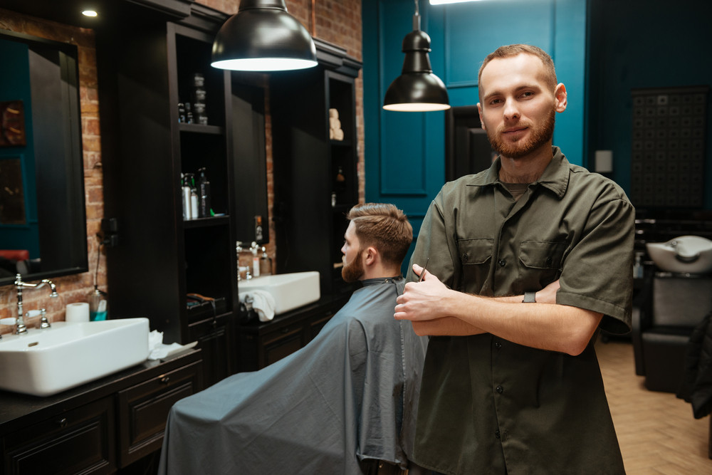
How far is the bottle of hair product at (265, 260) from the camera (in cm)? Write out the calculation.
Opposite edges: (264, 245), (265, 275)
Real size ≈ 22.3 cm
Size in pixels = √((265 − 264)² + (275 − 245)²) = 30 px
Focal length ≈ 610 px
Depth = focal length × real size ÷ size in pixels = 610 × 22.3 ÷ 30 = 453.4 cm
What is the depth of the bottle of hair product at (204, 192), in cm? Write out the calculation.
Opposite edges: (203, 167), (205, 217)
Real size ≈ 27.8 cm
Size in pixels = √((205 − 203)² + (217 − 167)²) = 50 px
Depth = focal length × real size ÷ size in pixels = 610 × 27.8 ÷ 50 = 339.2 cm
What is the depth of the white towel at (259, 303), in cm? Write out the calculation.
Opposite edges: (240, 301), (275, 301)
Real size ≈ 21.1 cm
Size in pixels = 275 − 240 = 35 px
Depth = focal length × real size ÷ size in pixels = 610 × 21.1 ÷ 35 = 367.7 cm
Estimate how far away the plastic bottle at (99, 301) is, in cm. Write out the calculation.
Opposite edges: (95, 285), (95, 321)
Real size ≈ 18.1 cm
Size in pixels = 321 − 285 = 36 px
Depth = focal length × real size ÷ size in pixels = 610 × 18.1 ÷ 36 = 306.7 cm
